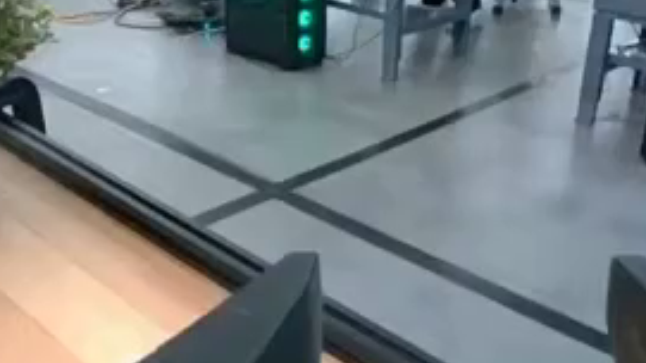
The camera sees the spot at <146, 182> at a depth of 253 cm.
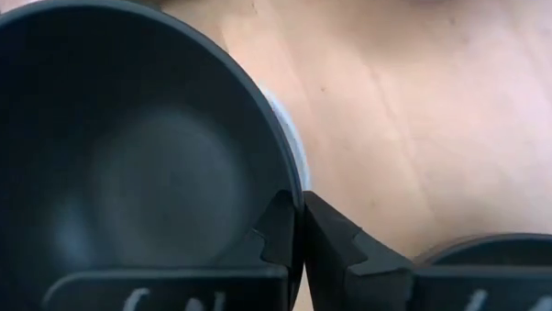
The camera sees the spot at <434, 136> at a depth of 20 cm.
